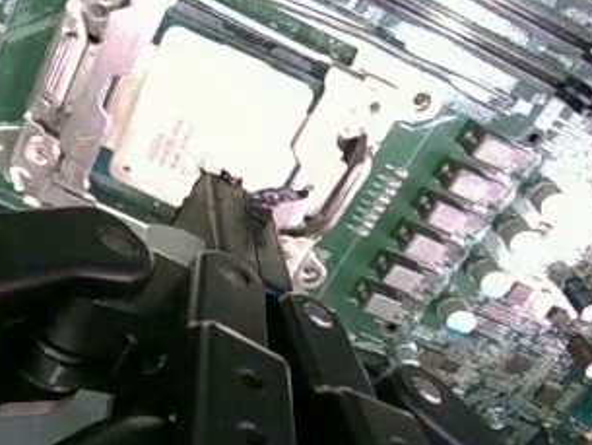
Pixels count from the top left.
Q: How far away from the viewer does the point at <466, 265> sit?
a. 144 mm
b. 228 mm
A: b
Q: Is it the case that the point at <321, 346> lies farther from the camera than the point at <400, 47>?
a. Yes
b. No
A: b
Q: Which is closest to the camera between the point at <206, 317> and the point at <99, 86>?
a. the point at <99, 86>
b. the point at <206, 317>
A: b
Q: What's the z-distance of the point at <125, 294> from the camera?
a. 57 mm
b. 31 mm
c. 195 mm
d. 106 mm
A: d
